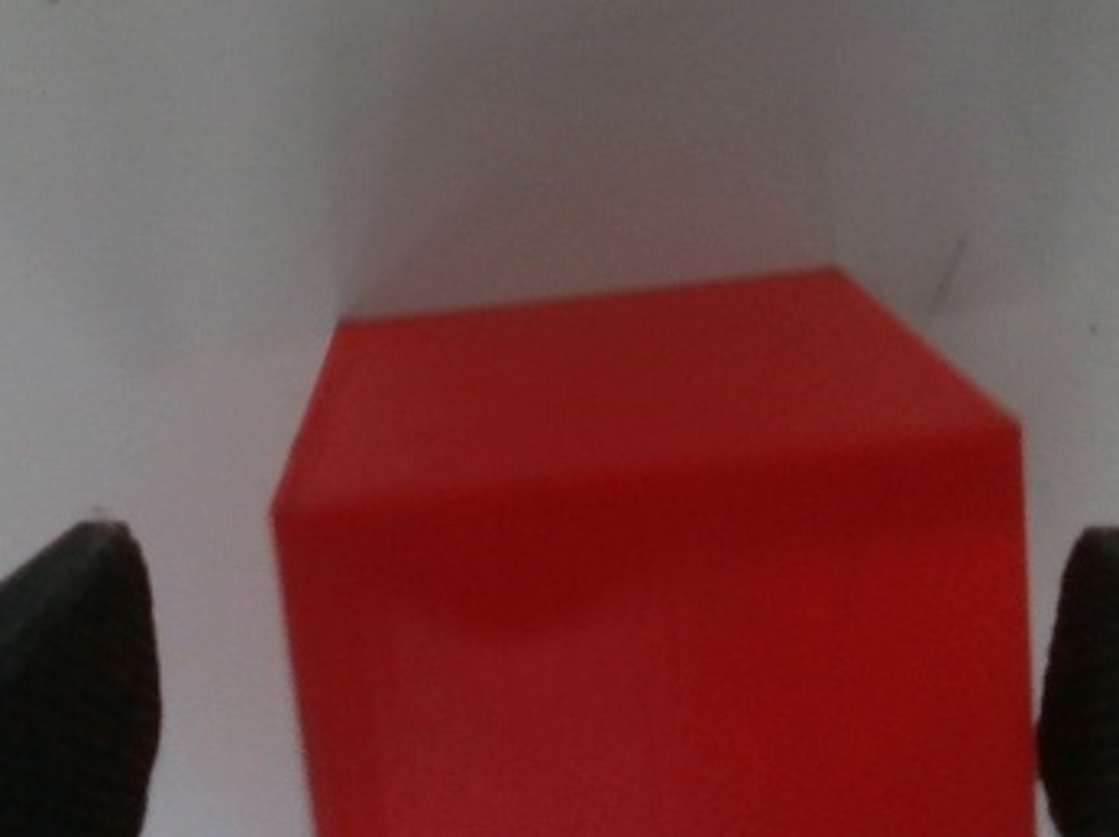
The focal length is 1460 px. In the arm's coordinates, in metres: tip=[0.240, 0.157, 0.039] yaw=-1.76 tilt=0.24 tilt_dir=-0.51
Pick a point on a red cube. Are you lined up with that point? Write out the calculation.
Red cube: at (654, 554)
Going straight down, the gripper lands at: (586, 663)
Offset right in the picture ≈ 0.002 m
Offset up in the picture ≈ 0.014 m
Picture right, in the arm's axes = (cos(yaw), sin(yaw)) = (cos(-1.76), sin(-1.76)) = (-0.188, -0.982)
Picture up, in the arm's axes = (-sin(yaw), cos(yaw)) = (0.982, -0.188)
Move = offset right * picture right + offset up * picture up = 0.002 * (-0.188, -0.982) + 0.014 * (0.982, -0.188) = (0.013, -0.005) m
Target = tip + move = (0.240, 0.157) + (0.013, -0.005) = (0.253, 0.152) m
Length of the move = sqrt(0.013^2 + (-0.005)^2) = 0.014 m
Lined up (within 0.02 m)? 0.014 < 0.02, so yes
